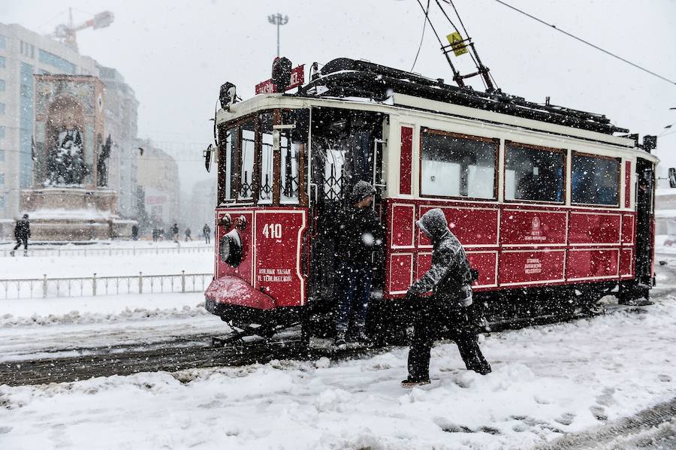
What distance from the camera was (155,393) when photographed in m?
4.82

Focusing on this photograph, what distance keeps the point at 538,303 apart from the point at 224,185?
18.5ft

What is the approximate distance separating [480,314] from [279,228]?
3.63 meters

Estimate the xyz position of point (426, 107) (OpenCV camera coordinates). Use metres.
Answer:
(1.22, -1.62, 7.01)

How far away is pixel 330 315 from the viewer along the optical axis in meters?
6.85

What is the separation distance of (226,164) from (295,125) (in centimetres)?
148

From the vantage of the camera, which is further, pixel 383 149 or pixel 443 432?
pixel 383 149

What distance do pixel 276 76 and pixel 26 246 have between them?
18.0 m

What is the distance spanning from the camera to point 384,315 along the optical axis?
6.98 meters

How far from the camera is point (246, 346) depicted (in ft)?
22.1

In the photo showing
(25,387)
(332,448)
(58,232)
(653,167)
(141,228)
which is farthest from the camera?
(141,228)

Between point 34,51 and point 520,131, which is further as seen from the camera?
point 34,51

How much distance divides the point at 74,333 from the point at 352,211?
186 inches

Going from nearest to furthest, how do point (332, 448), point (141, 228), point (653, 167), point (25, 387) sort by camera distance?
point (332, 448) < point (25, 387) < point (653, 167) < point (141, 228)

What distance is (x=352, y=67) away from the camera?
6.95 meters

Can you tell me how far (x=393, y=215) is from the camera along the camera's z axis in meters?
6.64

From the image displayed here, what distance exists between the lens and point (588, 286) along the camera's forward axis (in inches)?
367

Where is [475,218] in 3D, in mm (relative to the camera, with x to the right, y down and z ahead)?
(2012, -88, 7441)

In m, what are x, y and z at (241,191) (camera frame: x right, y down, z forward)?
(-1.31, -0.46, 6.86)

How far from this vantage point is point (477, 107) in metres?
7.80

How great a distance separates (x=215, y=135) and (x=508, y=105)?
4.59 metres

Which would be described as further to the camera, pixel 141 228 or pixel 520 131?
pixel 141 228

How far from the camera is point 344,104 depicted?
20.7ft
